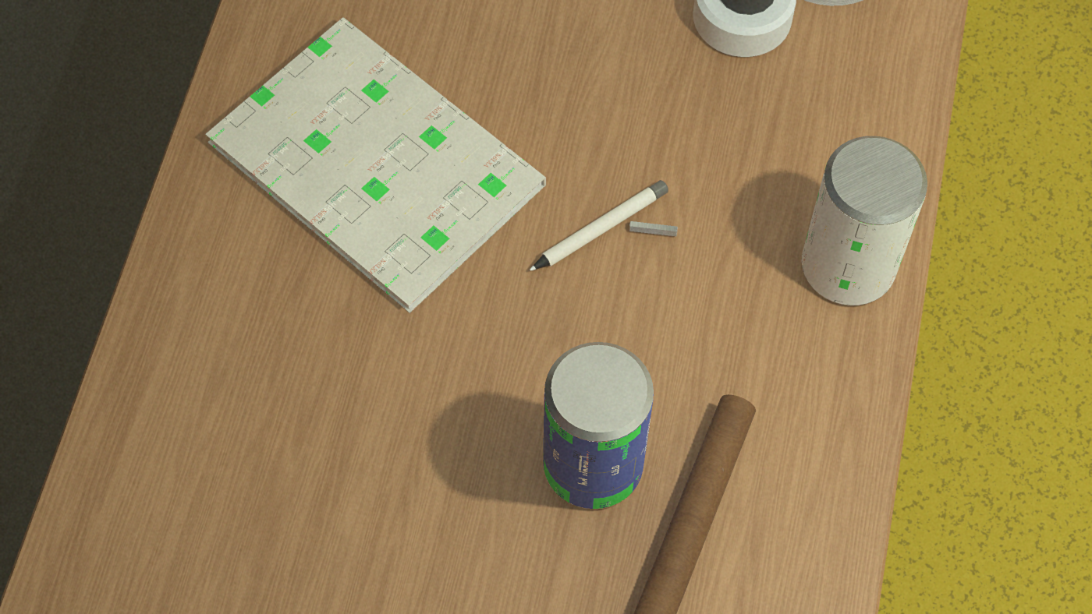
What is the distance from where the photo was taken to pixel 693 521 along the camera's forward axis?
120.8cm

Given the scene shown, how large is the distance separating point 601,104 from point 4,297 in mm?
548

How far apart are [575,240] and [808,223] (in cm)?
16.6

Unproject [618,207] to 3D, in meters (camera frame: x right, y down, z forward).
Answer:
(0.051, -0.070, 1.330)

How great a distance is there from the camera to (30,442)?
1.71 meters

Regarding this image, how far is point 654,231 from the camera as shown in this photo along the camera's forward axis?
132.7 centimetres

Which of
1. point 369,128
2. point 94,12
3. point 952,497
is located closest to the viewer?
point 369,128

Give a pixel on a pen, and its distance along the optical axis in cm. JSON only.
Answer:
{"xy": [601, 225], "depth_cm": 132.3}

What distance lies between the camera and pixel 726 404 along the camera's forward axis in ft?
4.09

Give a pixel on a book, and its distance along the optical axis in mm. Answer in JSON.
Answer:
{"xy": [376, 163], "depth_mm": 1342}

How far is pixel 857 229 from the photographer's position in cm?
121.2

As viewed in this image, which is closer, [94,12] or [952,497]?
[94,12]

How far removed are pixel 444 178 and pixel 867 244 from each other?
305 mm

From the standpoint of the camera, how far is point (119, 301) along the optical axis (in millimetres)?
1304

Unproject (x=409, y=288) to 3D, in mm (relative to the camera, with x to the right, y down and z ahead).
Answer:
(-94, -13, 1297)

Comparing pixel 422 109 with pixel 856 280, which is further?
pixel 422 109

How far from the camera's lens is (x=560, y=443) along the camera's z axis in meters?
1.16

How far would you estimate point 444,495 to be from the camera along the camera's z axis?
1.24m

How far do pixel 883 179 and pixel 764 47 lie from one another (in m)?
0.21
